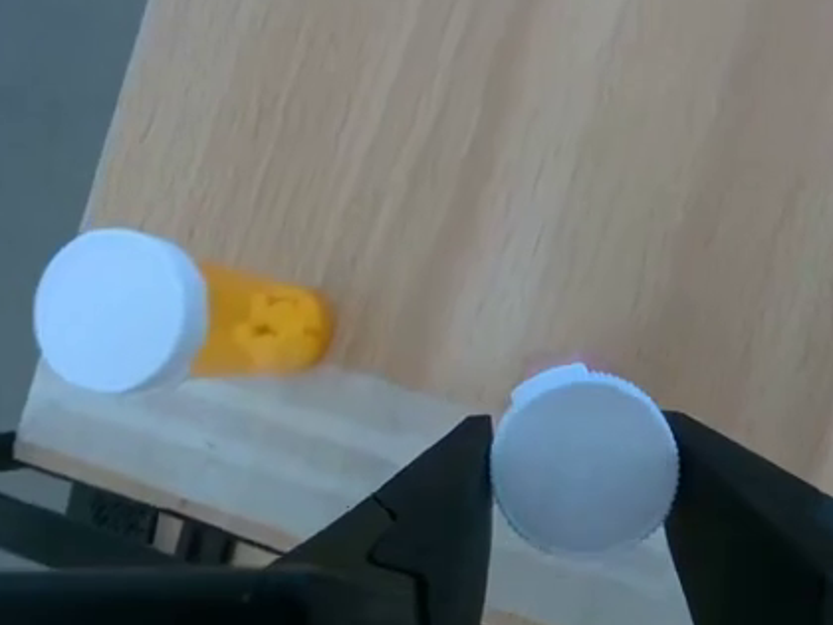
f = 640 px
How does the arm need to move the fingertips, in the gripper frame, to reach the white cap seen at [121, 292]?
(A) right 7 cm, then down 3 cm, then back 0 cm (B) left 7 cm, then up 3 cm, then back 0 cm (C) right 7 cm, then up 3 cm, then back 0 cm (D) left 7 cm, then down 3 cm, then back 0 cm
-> B
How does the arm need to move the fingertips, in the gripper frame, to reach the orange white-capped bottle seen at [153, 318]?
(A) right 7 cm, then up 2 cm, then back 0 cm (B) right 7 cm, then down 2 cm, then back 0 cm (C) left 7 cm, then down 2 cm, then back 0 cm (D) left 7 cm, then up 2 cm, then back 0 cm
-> D
